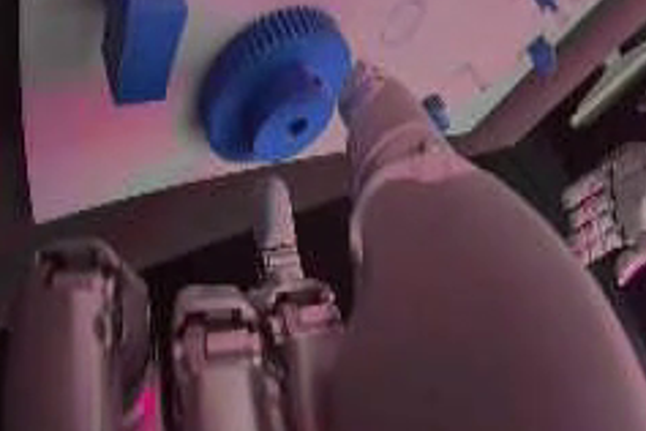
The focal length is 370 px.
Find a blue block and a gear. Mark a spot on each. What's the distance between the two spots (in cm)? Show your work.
Blue block: at (143, 12), depth ~ 5.6 cm
Gear: at (276, 85), depth ~ 11.6 cm
Difference across the image ~ 1.4 cm
Depth difference = 11.6 - 5.6 = 6.0 cm
Distance = sqrt(difference across the image**2 + depth difference**2) = sqrt(1.4**2 + 6.0**2) = 6.2 cm
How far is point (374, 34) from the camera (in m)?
0.157
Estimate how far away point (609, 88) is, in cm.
135.4
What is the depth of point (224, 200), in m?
0.217
